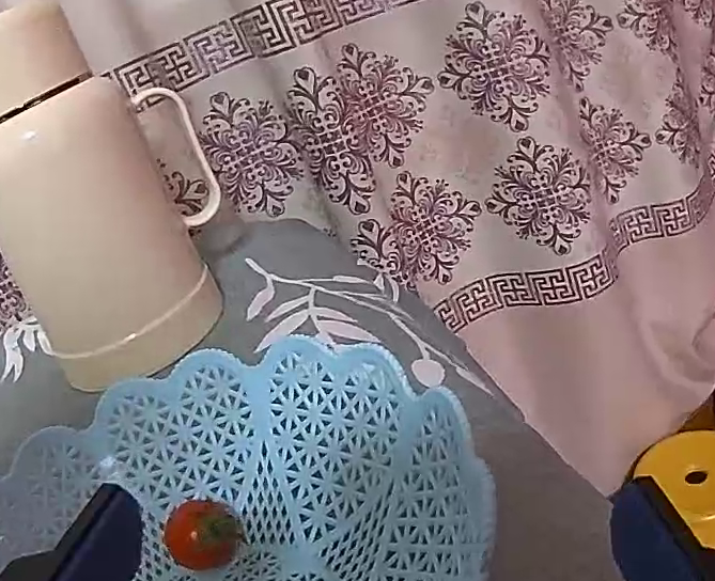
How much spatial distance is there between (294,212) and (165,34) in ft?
0.778

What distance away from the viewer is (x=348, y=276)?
43.8cm

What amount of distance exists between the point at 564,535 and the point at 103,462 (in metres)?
0.184

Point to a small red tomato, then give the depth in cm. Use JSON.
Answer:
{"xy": [200, 535], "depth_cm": 22.0}

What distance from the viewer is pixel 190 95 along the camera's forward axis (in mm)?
633

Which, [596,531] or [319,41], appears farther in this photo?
[319,41]

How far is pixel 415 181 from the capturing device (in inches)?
29.55

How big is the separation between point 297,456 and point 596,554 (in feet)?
0.379

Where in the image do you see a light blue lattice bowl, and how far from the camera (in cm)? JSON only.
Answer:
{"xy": [383, 458], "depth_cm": 21.4}

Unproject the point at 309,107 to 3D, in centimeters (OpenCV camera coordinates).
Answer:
(-4.5, -17.0, 59.4)

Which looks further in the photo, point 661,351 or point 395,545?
point 661,351

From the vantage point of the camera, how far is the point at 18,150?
0.346 meters

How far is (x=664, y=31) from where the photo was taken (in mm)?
737

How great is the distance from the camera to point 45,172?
353 millimetres

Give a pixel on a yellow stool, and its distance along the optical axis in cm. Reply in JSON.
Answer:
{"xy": [703, 501], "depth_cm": 82.1}

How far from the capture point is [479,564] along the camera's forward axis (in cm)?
13.3

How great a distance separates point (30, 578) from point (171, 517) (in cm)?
15.5

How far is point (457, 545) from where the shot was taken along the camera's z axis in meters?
0.163

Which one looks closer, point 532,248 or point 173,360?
point 173,360

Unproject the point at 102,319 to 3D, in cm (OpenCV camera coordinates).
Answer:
(-15.9, 1.8, 38.9)
